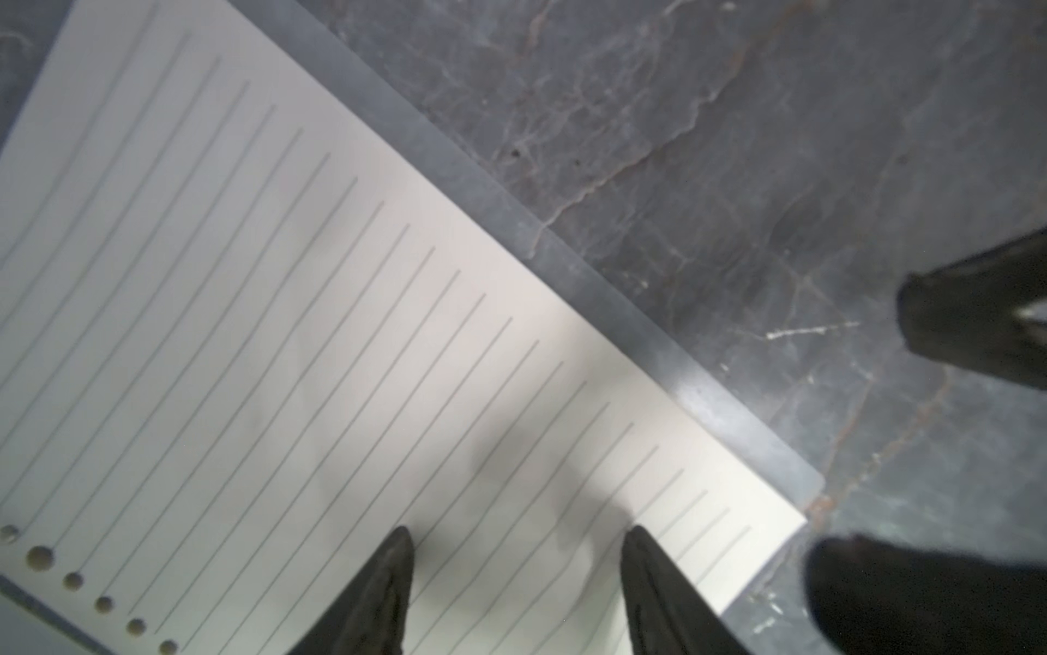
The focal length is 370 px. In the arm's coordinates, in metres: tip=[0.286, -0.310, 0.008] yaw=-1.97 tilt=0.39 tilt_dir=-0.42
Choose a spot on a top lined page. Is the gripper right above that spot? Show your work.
Top lined page: pixel (292, 369)
Going straight down, the gripper lands at: (520, 529)
Error right in the image ≈ -0.060 m
Error up in the image ≈ 0.041 m
Image right, in the arm's axes = (cos(yaw), sin(yaw)) = (cos(-1.97), sin(-1.97)) = (-0.389, -0.921)
Image up, in the arm's axes = (-sin(yaw), cos(yaw)) = (0.921, -0.389)
Move = error right * image right + error up * image up = -0.060 * (-0.389, -0.921) + 0.041 * (0.921, -0.389) = (0.061, 0.039) m
New position = tip + move = (0.286, -0.310) + (0.061, 0.039) = (0.347, -0.271) m
Distance to move = sqrt(0.061^2 + 0.039^2) = 0.072 m
Lined up (within 0.02 m)? 0.072 >= 0.02, so no
